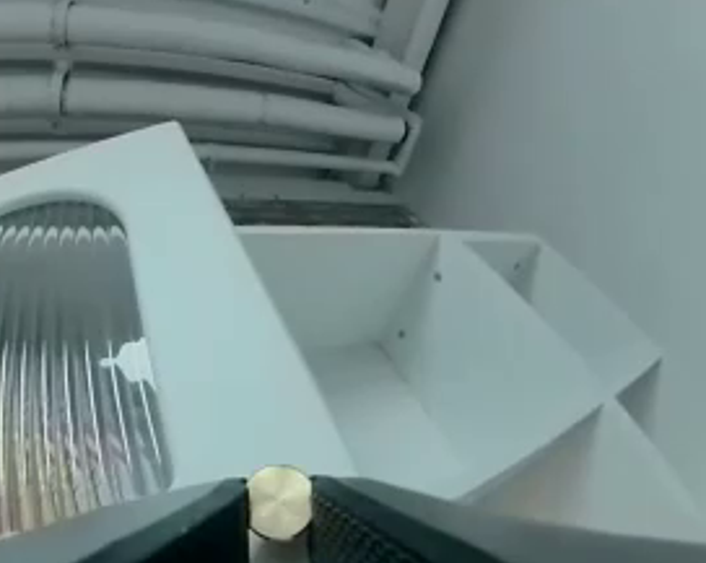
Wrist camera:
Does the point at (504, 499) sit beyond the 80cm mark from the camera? No
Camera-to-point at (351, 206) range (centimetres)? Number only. 136
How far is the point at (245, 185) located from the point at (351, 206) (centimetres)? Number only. 39
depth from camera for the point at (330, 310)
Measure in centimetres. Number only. 59
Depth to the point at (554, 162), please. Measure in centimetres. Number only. 106
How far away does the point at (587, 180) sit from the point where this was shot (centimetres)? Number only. 99
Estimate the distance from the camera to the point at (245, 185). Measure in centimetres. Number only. 116
